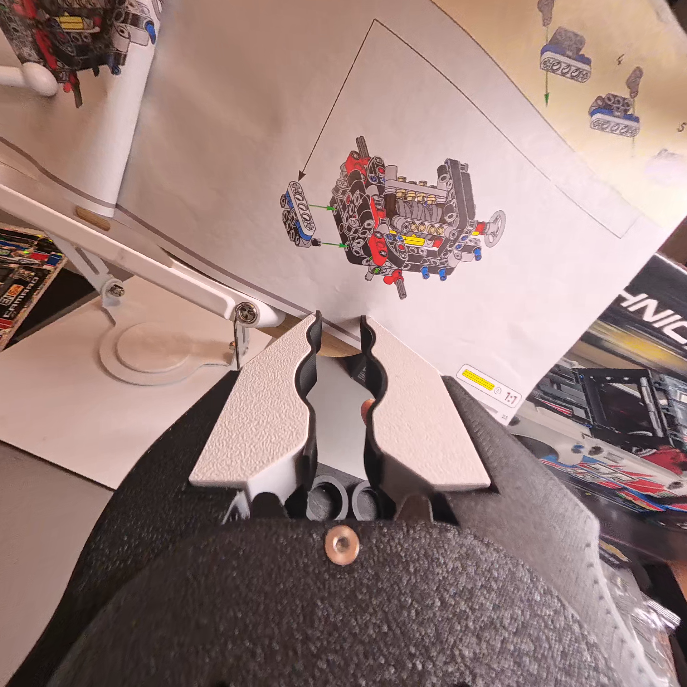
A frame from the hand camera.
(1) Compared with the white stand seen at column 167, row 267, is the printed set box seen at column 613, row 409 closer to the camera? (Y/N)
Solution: N
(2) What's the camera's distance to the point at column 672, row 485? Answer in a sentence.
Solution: The camera sees the point at column 672, row 485 at a depth of 25.1 cm.
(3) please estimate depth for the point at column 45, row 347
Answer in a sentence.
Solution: The distance from the camera to the point at column 45, row 347 is 24.5 cm.
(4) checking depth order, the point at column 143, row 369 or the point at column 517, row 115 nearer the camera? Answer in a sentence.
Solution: Measured from the camera, the closer of the point at column 143, row 369 and the point at column 517, row 115 is the point at column 517, row 115.
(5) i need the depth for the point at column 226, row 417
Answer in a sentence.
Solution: Measured from the camera, the point at column 226, row 417 is 7.8 cm away.
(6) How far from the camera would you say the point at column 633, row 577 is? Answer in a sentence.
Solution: The distance between the camera and the point at column 633, row 577 comes out to 31.0 cm.
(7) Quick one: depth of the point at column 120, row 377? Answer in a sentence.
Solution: Judging by eye, the point at column 120, row 377 is 25.0 cm from the camera.
